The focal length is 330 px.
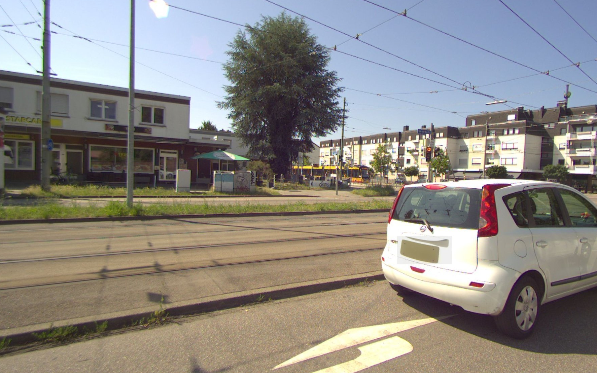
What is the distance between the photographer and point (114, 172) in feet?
85.9

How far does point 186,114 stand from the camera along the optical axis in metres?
26.8

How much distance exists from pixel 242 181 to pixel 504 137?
198 ft

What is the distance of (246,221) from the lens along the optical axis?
32.1ft

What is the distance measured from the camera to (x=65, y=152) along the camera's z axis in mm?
25364

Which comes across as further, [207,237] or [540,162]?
[540,162]

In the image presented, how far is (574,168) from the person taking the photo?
5708 centimetres

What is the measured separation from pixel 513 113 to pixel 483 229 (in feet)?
247

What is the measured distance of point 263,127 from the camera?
37187 millimetres

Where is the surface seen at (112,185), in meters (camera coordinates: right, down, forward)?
(-12.21, -0.09, 21.99)

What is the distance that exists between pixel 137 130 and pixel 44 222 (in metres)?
18.5

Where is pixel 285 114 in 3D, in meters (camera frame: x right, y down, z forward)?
(-1.40, -7.78, 37.15)

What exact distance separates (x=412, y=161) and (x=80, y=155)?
67.9 metres

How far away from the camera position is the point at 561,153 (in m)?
60.3

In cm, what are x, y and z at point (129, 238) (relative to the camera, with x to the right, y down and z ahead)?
(-350, 103, 694)

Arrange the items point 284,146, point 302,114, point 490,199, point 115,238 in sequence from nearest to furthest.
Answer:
point 490,199, point 115,238, point 302,114, point 284,146

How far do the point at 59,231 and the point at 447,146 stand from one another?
75.1 metres

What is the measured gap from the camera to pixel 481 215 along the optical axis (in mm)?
3232

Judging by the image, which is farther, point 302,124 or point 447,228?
point 302,124

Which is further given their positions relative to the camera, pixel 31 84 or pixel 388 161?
pixel 388 161

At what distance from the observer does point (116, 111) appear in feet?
80.0

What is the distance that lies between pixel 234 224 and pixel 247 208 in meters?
2.39

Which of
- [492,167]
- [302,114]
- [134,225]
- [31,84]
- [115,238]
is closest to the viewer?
[115,238]
